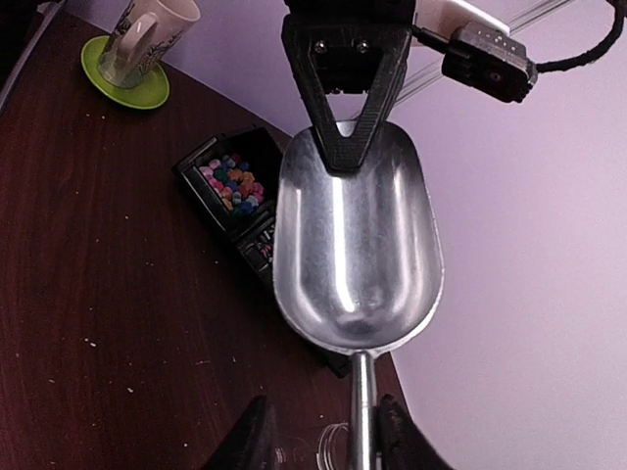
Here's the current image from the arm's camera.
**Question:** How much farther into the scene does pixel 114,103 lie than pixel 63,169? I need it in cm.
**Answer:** 9.2 cm.

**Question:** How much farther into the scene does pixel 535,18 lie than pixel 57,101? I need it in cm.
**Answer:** 31.4 cm.

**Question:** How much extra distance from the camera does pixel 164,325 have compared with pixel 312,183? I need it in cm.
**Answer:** 14.4 cm.

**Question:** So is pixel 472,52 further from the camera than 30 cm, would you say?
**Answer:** No.

